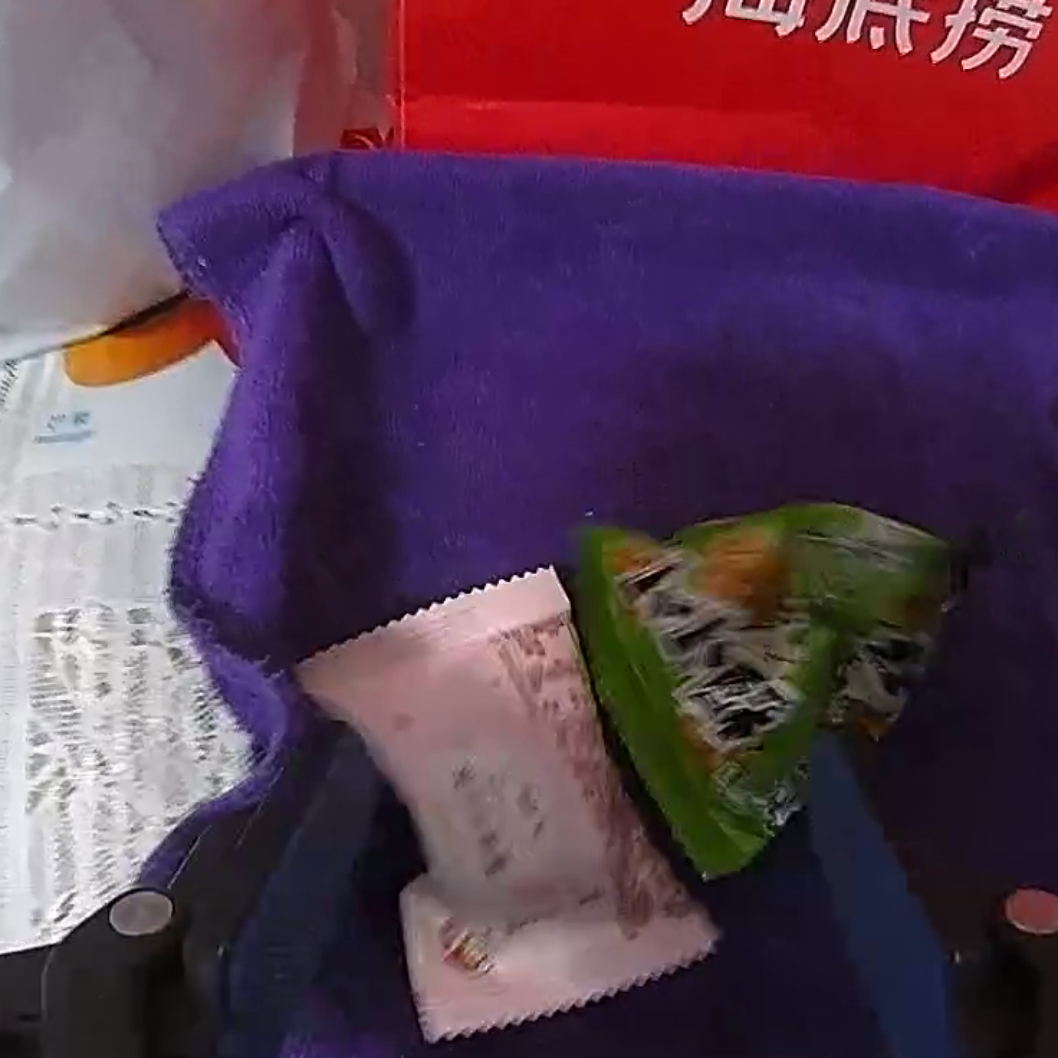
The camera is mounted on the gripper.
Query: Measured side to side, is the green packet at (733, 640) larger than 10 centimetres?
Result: Nope
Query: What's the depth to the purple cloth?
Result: 20.7 centimetres
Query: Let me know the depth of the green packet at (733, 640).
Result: 14.9 centimetres
